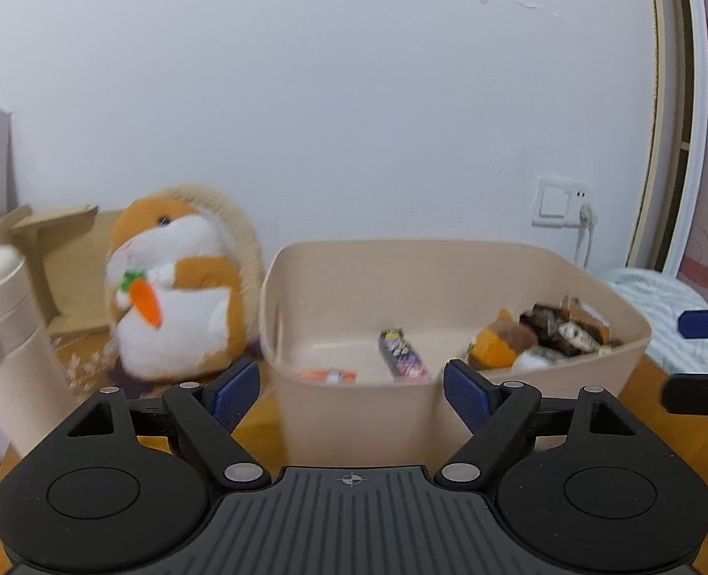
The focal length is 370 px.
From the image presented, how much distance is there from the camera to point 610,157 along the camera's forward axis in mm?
583

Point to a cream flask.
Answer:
(3, 343)

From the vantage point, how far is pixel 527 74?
0.461 meters

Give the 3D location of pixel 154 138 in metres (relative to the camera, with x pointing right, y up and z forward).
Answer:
(-0.236, 0.174, 0.363)

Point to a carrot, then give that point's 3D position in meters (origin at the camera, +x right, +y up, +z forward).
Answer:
[146, 302], at (-0.169, -0.013, 0.266)

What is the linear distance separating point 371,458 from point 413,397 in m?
0.062

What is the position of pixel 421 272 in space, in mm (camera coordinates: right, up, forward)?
(70, 16, 377)

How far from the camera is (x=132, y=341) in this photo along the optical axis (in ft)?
0.896

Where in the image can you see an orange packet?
[326, 375]

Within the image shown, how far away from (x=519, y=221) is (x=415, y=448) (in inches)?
19.23

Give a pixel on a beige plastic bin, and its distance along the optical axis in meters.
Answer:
(364, 422), 0.188 meters

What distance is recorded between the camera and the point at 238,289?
0.310 m

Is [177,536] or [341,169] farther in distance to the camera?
[341,169]

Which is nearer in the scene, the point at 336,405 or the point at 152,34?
the point at 336,405

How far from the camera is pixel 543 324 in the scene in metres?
0.315

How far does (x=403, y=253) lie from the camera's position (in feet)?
1.203

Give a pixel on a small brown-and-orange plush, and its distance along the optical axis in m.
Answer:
(499, 339), 0.302 m

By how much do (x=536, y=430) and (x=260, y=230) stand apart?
42.0 centimetres

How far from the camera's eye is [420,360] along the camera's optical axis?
14.56 inches

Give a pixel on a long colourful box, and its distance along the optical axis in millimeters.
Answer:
(403,355), 345 millimeters

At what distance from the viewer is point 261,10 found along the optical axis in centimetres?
33.1

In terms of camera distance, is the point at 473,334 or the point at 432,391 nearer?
the point at 432,391

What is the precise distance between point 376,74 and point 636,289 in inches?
22.12
